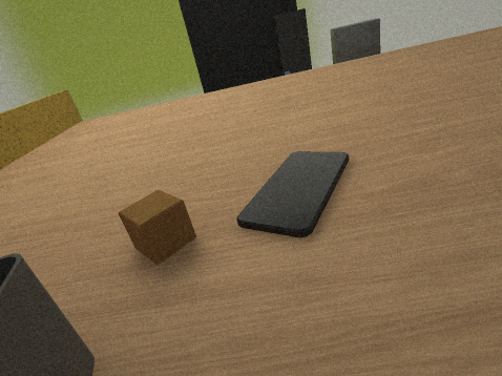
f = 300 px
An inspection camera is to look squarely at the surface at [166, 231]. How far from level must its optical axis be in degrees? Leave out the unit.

0

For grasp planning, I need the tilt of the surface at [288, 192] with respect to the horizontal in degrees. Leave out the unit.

0

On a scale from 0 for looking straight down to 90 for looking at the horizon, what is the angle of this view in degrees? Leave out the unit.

61

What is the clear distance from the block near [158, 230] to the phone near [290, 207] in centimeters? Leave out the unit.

4.0

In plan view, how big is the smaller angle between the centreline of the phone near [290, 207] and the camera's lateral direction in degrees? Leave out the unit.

61

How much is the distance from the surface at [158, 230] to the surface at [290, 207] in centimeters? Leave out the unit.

11.8

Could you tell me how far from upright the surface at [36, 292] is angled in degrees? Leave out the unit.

0

